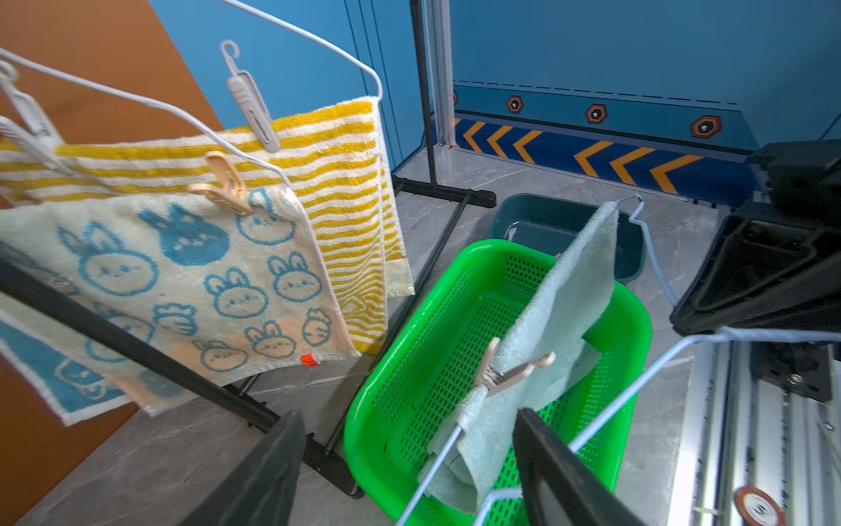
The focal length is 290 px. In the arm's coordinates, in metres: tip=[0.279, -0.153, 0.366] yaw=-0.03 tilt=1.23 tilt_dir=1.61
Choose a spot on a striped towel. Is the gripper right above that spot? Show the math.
Striped towel: pixel (331, 158)
Going straight down, the gripper lands at: (464, 519)
Error right in the image ≈ -0.085 m
Error up in the image ≈ 0.233 m
Image right, in the arm's axes = (cos(yaw), sin(yaw)) = (cos(-0.03), sin(-0.03)) = (1.000, -0.030)
Image up, in the arm's axes = (-sin(yaw), cos(yaw)) = (0.030, 1.000)
Move = error right × image right + error up × image up = -0.085 × (1.000, -0.030) + 0.233 × (0.030, 1.000) = (-0.078, 0.236) m
Goal = tip + move = (0.279, -0.153) + (-0.078, 0.236) = (0.201, 0.083) m
Length of the move = √((-0.078)² + 0.236²) = 0.249 m
Lined up (within 0.02 m)? 0.249 ≥ 0.02, so no
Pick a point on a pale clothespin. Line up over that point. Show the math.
Pale clothespin: pixel (497, 380)
Going straight down, the gripper lands at: (464, 519)
Error right in the image ≈ 0.046 m
Error up in the image ≈ 0.072 m
Image right, in the arm's axes = (cos(yaw), sin(yaw)) = (cos(-0.03), sin(-0.03)) = (1.000, -0.030)
Image up, in the arm's axes = (-sin(yaw), cos(yaw)) = (0.030, 1.000)
Move = error right × image right + error up × image up = 0.046 × (1.000, -0.030) + 0.072 × (0.030, 1.000) = (0.048, 0.071) m
Goal = tip + move = (0.279, -0.153) + (0.048, 0.071) = (0.327, -0.082) m
Length of the move = √(0.048² + 0.071²) = 0.086 m
Already lined up (within 0.02 m)? 0.086 ≥ 0.02, so no
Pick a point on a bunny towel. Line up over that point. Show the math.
Bunny towel: pixel (208, 280)
Going straight down, the gripper lands at: (464, 519)
Error right in the image ≈ -0.206 m
Error up in the image ≈ 0.146 m
Image right, in the arm's axes = (cos(yaw), sin(yaw)) = (cos(-0.03), sin(-0.03)) = (1.000, -0.030)
Image up, in the arm's axes = (-sin(yaw), cos(yaw)) = (0.030, 1.000)
Move = error right × image right + error up × image up = -0.206 × (1.000, -0.030) + 0.146 × (0.030, 1.000) = (-0.202, 0.152) m
Goal = tip + move = (0.279, -0.153) + (-0.202, 0.152) = (0.077, -0.001) m
Length of the move = √((-0.202)² + 0.152²) = 0.253 m
Already lined up (within 0.02 m)? 0.253 ≥ 0.02, so no
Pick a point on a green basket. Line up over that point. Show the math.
Green basket: pixel (422, 380)
Going straight down, the gripper lands at: (464, 519)
Error right in the image ≈ -0.046 m
Error up in the image ≈ 0.153 m
Image right, in the arm's axes = (cos(yaw), sin(yaw)) = (cos(-0.03), sin(-0.03)) = (1.000, -0.030)
Image up, in the arm's axes = (-sin(yaw), cos(yaw)) = (0.030, 1.000)
Move = error right × image right + error up × image up = -0.046 × (1.000, -0.030) + 0.153 × (0.030, 1.000) = (-0.041, 0.154) m
Goal = tip + move = (0.279, -0.153) + (-0.041, 0.154) = (0.238, 0.001) m
Length of the move = √((-0.041)² + 0.154²) = 0.159 m
Already lined up (within 0.02 m)? 0.159 ≥ 0.02, so no
